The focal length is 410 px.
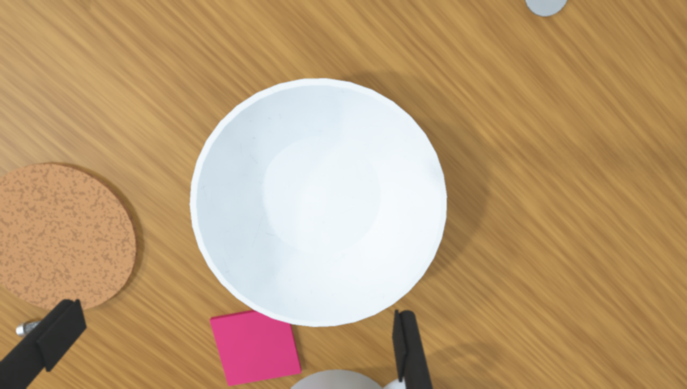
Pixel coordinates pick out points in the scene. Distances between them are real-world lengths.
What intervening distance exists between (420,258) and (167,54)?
18.4 centimetres

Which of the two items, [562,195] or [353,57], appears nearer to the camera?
[353,57]

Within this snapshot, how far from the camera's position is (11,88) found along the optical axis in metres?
0.23

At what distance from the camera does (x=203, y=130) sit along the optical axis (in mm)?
244

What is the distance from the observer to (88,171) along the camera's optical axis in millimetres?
247

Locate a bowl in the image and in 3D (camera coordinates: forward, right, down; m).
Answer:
(318,202), at (0.251, -0.015, 0.005)

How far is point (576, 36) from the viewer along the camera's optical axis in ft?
0.78

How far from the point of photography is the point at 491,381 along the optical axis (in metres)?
0.29

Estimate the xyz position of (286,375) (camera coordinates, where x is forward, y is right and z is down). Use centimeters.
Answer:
(27.8, -3.9, 12.2)

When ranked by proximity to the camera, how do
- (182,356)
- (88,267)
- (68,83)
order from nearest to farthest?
1. (68,83)
2. (88,267)
3. (182,356)

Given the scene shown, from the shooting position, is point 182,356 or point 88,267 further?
point 182,356

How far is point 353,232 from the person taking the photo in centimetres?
25.6

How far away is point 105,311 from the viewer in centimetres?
26.8

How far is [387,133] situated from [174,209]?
0.454 feet

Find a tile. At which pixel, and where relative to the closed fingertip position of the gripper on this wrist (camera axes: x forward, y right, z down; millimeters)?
[254,347], offset (167, -32, 69)

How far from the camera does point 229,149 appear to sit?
223 millimetres

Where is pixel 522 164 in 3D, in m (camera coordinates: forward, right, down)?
(0.254, 0.110, -0.018)

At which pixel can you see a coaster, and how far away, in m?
(63, 236), 0.251 m

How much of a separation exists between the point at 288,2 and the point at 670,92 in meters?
0.23

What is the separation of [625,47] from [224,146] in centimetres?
23.7
